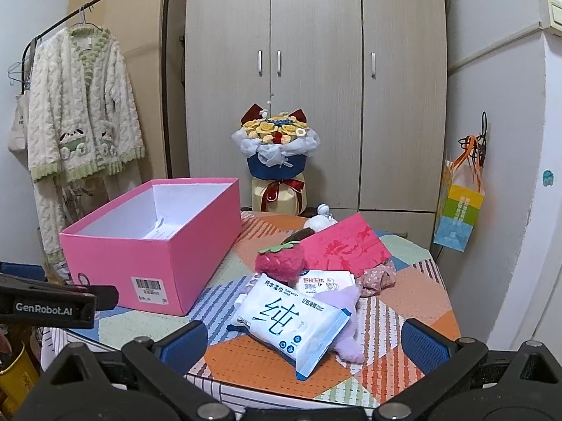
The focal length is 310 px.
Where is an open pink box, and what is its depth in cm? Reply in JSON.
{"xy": [154, 256], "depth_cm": 32.6}
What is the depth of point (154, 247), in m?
0.320
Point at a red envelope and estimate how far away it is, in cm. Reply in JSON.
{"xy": [343, 246], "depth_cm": 45.0}
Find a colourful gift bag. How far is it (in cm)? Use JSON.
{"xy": [461, 210], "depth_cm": 76.8}
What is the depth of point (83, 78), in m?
0.804
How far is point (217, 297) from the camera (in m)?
0.414
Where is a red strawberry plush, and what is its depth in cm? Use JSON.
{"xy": [279, 259], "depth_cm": 37.4}
